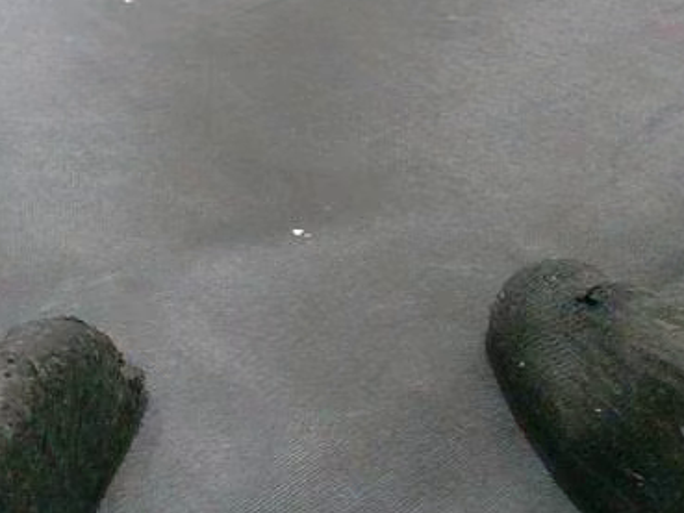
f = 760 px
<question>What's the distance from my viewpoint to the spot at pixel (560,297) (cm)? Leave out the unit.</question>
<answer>9.1</answer>
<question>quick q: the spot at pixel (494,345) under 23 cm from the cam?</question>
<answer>Yes.</answer>
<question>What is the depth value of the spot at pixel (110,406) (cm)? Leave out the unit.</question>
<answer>9.1</answer>
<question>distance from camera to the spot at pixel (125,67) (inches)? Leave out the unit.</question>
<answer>6.3</answer>
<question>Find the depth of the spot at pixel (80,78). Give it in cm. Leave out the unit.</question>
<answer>15.6</answer>
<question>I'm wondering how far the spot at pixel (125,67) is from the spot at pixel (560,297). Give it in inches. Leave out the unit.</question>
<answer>4.3</answer>
